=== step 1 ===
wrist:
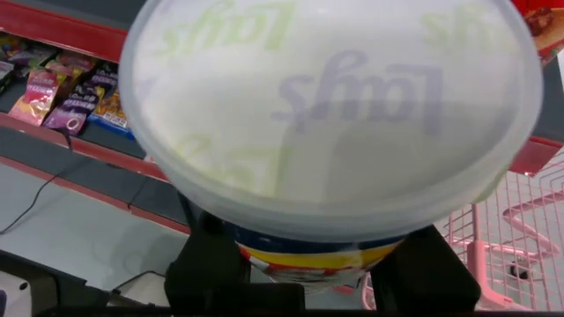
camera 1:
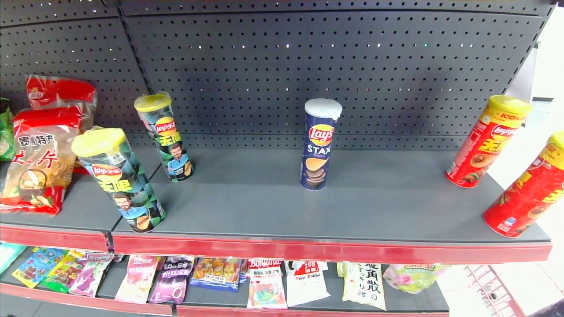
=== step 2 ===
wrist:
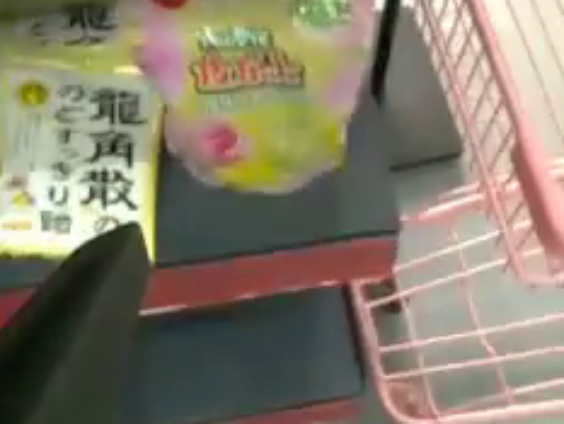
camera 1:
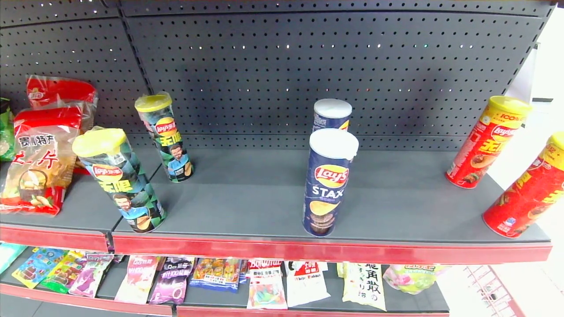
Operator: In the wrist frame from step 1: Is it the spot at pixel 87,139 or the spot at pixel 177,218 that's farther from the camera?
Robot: spot at pixel 177,218
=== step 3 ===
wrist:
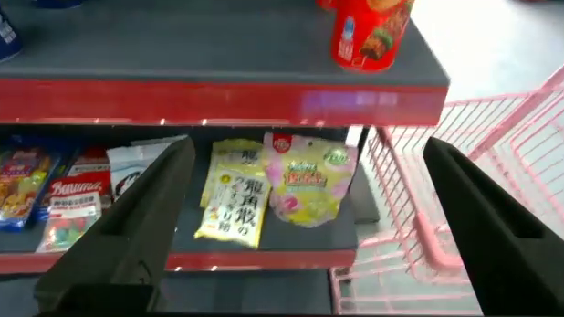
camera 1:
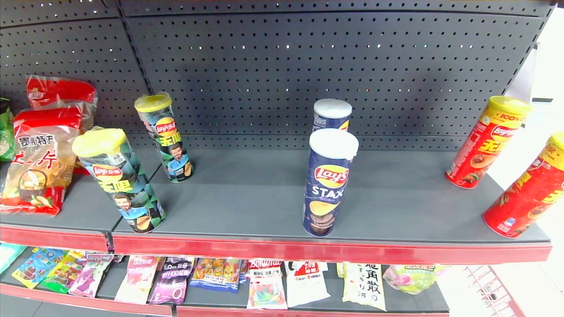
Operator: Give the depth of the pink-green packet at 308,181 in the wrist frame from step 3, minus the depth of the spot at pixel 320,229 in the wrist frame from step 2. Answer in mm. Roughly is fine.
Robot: -114
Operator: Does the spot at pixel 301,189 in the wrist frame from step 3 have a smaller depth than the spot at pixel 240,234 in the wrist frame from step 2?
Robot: yes
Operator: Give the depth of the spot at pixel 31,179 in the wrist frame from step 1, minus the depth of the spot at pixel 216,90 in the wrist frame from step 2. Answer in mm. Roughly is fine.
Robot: 617
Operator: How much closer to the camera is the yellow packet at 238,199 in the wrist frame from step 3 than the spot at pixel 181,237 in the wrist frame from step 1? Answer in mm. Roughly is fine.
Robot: 476
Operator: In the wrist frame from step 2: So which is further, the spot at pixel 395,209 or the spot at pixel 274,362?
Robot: spot at pixel 274,362
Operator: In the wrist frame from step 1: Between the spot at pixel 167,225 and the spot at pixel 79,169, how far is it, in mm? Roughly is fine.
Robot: 433
